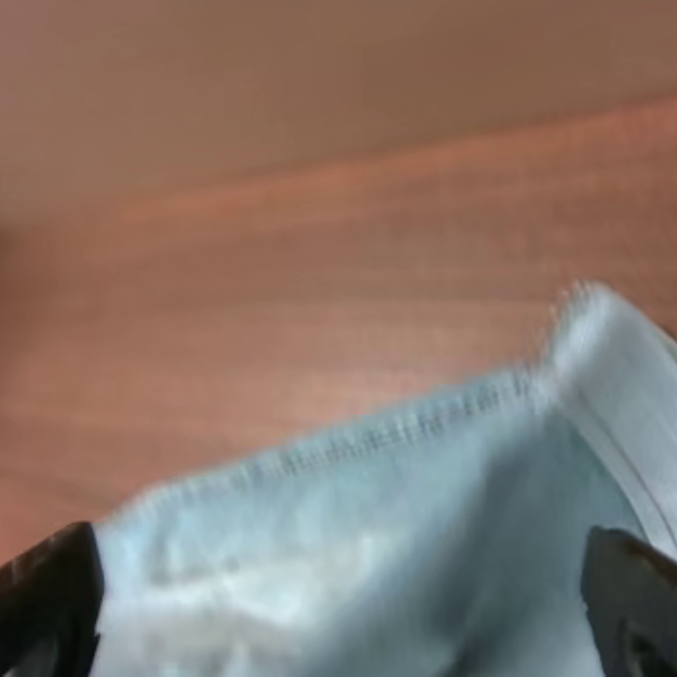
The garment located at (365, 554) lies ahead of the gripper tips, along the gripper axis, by 0.14 m.
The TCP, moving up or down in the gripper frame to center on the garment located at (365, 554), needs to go 0.13 m down.
